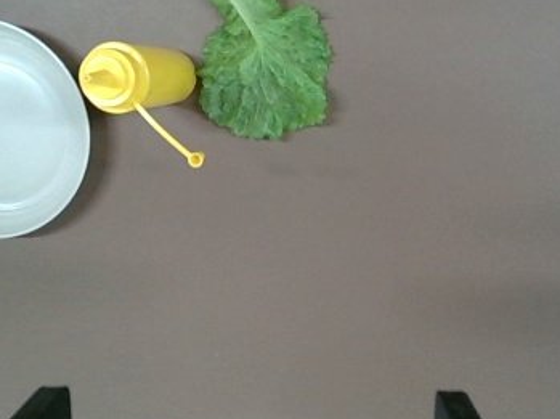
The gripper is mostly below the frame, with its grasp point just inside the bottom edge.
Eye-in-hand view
Depth aside, aligning with the bottle @ (137,77) needs a move of 9.5 cm to the left and 9.8 cm up.
Aiming the end effector at the lettuce @ (259,58) requires, in the camera image, a move up.
The distance from the camera to the lettuce @ (259,58) comes out to 52.2 cm.
From the lens, the bottle @ (137,77) is about 41.3 cm away.
